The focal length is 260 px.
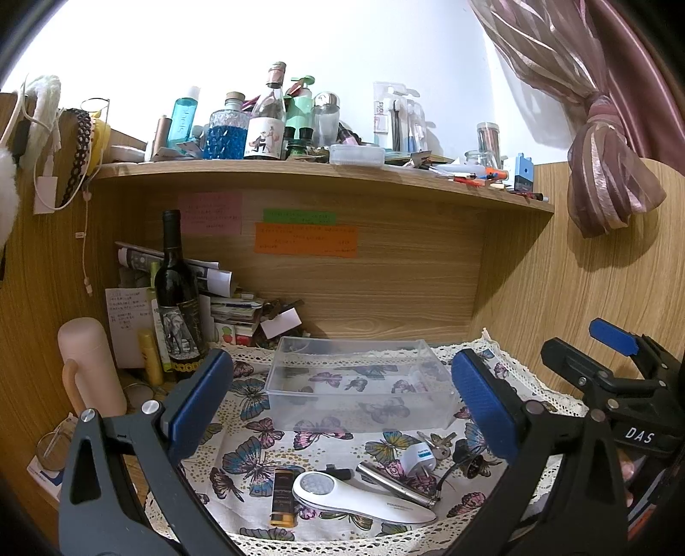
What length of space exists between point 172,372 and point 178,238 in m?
0.241

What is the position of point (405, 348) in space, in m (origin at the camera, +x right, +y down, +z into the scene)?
(0.114, 0.133, 0.460)

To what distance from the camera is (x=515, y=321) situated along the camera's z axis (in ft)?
1.499

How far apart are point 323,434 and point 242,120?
0.436m

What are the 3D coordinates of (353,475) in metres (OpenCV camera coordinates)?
(0.012, 0.232, 0.242)

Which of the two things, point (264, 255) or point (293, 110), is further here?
point (264, 255)

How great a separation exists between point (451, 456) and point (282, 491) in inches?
8.48

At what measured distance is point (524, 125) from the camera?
43.5 cm

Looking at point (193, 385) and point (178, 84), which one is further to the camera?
point (178, 84)

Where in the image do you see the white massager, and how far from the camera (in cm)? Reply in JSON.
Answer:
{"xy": [364, 498], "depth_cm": 18.7}

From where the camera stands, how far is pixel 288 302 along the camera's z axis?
53.8 centimetres

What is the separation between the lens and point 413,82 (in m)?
0.481

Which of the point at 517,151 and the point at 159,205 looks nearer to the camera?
the point at 159,205

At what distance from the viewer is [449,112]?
1.677 ft

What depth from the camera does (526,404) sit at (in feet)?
0.202

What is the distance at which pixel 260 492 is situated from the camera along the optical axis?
0.658 ft

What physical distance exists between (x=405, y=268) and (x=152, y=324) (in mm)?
512

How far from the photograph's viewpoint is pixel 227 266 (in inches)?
19.70

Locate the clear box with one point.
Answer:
(360, 385)
